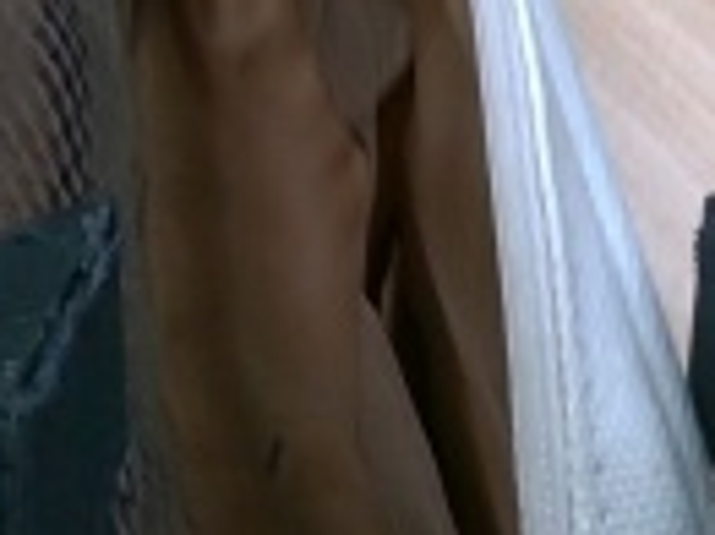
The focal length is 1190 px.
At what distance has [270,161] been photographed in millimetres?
226

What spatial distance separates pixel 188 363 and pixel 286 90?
6.1 centimetres

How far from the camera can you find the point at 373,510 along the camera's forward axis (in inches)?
7.33

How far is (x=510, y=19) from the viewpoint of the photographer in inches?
4.17

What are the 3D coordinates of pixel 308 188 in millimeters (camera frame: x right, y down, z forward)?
(-9, -15, 221)

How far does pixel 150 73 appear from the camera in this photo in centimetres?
23.4

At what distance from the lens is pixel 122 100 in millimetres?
182

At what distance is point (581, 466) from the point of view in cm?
9.1

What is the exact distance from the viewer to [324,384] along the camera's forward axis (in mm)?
201

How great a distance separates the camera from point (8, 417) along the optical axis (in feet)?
0.23

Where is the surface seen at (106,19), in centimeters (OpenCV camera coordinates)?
(-4.0, -3.9, 18.3)

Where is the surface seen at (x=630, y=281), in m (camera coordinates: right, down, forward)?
(0.020, 0.001, 0.090)

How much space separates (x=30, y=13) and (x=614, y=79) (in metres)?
0.12

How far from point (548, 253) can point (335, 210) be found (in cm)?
12.3

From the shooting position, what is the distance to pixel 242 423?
0.653ft
